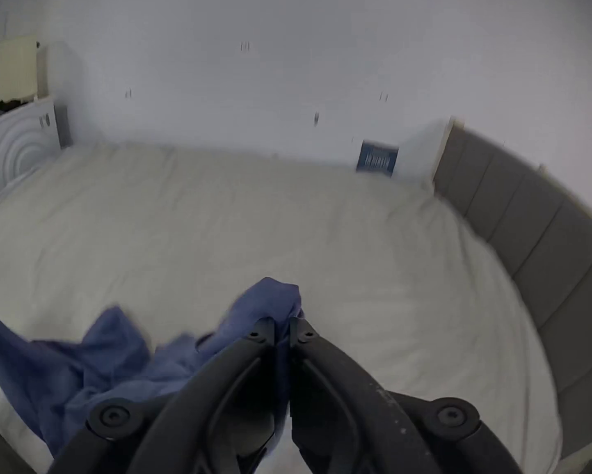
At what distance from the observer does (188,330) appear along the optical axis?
31.9cm

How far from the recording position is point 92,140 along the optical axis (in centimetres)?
97.5

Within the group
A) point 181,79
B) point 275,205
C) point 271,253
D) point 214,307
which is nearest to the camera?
point 214,307

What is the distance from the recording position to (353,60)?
2.426ft

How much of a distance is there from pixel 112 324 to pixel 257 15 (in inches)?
43.12

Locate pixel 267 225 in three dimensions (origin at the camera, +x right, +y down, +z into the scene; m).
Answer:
(-0.068, -0.026, 0.546)

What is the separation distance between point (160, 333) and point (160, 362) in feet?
0.169

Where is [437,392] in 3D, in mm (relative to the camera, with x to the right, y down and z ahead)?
(224, 250, 274)

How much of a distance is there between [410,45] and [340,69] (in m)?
0.332

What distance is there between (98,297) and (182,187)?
0.416m

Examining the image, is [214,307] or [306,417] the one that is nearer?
[306,417]

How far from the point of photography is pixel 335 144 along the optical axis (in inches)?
37.99

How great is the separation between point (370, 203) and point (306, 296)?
42.3cm

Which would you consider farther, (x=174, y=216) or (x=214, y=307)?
(x=174, y=216)

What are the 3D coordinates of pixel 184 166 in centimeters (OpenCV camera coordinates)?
(-40.5, -25.1, 75.3)

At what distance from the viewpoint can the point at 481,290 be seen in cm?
42.2

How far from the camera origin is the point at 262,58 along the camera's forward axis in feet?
2.478

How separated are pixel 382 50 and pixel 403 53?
93 millimetres

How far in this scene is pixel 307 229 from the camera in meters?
0.554

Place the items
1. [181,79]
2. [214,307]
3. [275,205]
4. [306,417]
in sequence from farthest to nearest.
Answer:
[181,79]
[275,205]
[214,307]
[306,417]

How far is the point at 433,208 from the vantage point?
731 millimetres

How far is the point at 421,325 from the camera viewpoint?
1.219ft

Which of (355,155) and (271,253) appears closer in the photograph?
(271,253)
